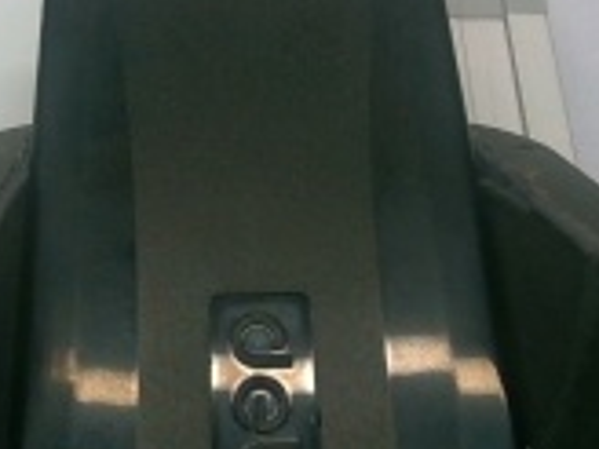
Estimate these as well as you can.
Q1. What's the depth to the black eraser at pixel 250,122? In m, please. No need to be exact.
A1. It's about 0.08 metres away.

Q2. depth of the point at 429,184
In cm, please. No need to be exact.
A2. Around 8 centimetres.

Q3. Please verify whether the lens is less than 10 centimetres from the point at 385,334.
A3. Yes.

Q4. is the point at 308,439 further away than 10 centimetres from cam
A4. No.

